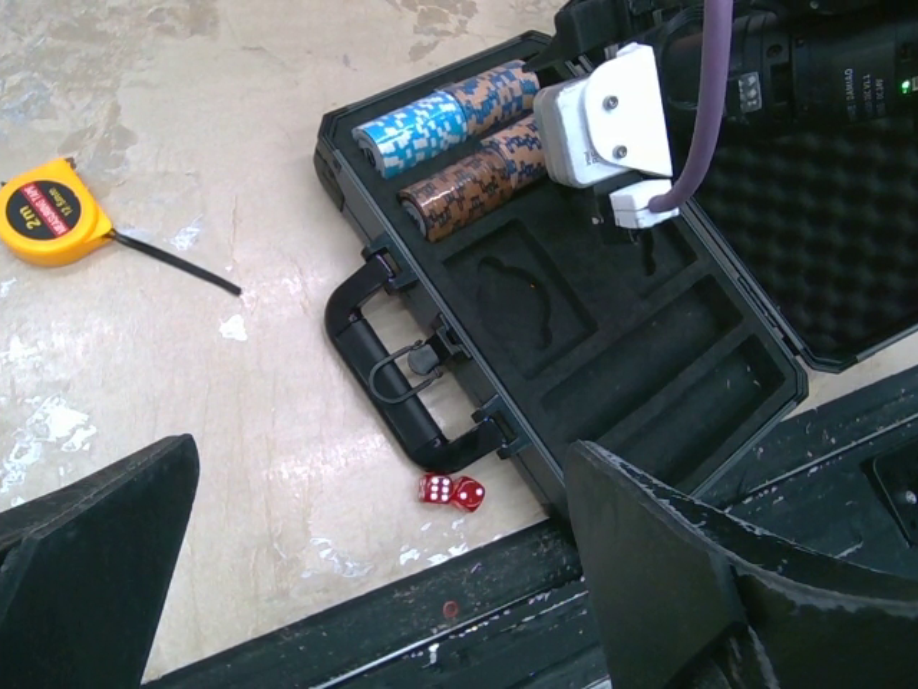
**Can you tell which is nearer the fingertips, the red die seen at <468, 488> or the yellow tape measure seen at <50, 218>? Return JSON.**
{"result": "red die"}

